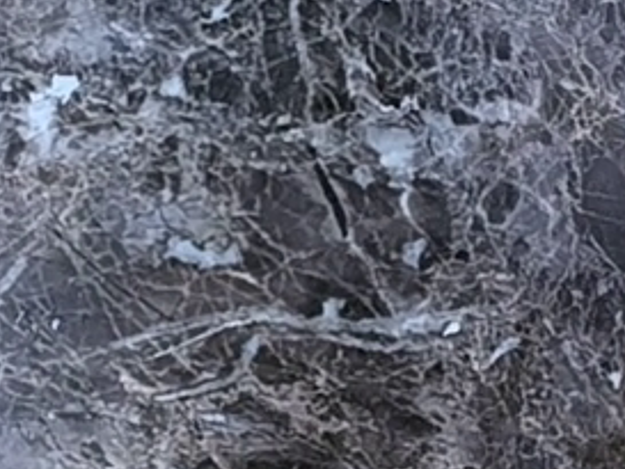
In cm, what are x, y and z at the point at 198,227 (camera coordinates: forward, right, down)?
(16.8, -2.5, -0.1)

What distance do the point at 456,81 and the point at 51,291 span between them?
10.5cm

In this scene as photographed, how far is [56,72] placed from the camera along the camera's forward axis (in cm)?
16.8

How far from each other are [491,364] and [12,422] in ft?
0.35

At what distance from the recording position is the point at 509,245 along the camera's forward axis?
0.588ft

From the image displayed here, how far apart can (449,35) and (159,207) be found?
8.1cm

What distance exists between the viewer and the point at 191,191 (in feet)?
0.56

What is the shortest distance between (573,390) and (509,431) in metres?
0.02

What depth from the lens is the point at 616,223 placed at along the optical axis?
7.27 inches

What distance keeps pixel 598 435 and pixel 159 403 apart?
0.10m

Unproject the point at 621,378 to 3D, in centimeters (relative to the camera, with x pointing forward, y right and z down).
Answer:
(17.9, 7.5, 3.6)

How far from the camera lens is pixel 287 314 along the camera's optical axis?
0.17 metres

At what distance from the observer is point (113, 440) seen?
159mm

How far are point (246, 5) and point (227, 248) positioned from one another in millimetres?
57

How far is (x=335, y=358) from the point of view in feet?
0.56

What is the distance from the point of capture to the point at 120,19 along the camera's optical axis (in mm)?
172

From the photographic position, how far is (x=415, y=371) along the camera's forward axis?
0.17 m

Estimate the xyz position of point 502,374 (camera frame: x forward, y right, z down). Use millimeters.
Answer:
(175, 43, 32)
